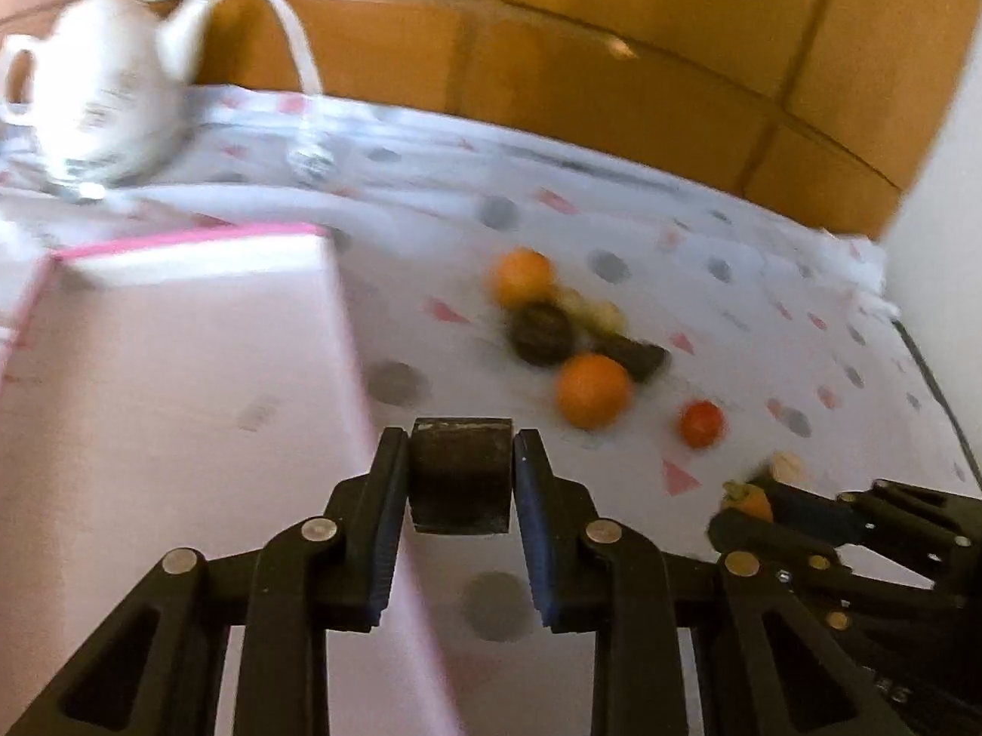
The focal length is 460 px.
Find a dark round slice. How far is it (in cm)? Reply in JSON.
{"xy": [541, 334], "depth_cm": 26.2}
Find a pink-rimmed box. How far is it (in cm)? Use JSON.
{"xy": [176, 389], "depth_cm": 19.6}
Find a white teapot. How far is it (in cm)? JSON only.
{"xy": [100, 87], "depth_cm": 24.5}
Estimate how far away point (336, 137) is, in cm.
42.2
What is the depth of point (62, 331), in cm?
19.7
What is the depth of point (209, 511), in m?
0.160
